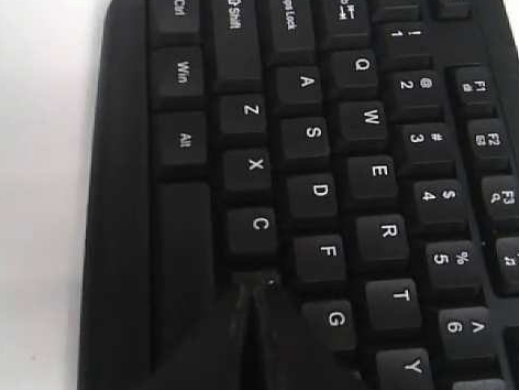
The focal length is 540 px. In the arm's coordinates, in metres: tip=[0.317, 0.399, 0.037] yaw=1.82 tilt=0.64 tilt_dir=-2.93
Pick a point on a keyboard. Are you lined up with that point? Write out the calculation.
Keyboard: at (321, 132)
Where the gripper would land if it went straight down: (242, 353)
Offset right in the image ≈ 0.024 m
Offset up in the image ≈ 0.067 m
Image right, in the arm's axes = (cos(yaw), sin(yaw)) = (cos(1.82), sin(1.82)) = (-0.247, 0.969)
Image up, in the arm's axes = (-sin(yaw), cos(yaw)) = (-0.969, -0.247)
Move = offset right × image right + offset up × image up = 0.024 × (-0.247, 0.969) + 0.067 × (-0.969, -0.247) = (-0.071, 0.007) m
New position = tip + move = (0.317, 0.399) + (-0.071, 0.007) = (0.246, 0.406) m
Distance to move = √((-0.071)² + 0.007²) = 0.071 m
Lined up (within 0.02 m)? 0.071 ≥ 0.02, so no
